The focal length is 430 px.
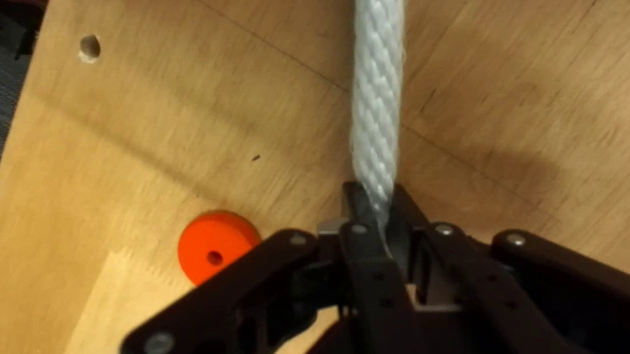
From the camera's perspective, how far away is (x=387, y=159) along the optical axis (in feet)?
0.512

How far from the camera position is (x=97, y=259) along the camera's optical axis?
0.216m

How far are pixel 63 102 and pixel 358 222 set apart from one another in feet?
0.488

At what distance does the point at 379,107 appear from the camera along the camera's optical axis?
5.92 inches

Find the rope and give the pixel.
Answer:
[378,72]

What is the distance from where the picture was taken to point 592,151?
0.531 feet

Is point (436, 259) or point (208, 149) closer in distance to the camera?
point (436, 259)

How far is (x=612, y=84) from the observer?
0.506 ft

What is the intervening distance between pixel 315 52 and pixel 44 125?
132 mm

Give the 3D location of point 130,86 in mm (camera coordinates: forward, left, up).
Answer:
(184, 80, 39)

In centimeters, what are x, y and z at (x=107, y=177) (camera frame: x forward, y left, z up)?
(20.0, 9.8, 0.0)

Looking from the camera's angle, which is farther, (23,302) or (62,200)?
(23,302)

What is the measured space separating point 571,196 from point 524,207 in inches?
0.66

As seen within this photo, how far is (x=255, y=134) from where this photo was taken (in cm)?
18.2

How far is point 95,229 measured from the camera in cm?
21.0

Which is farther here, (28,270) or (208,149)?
(28,270)

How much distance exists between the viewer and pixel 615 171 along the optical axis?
163 millimetres

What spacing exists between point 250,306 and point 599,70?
0.144 meters
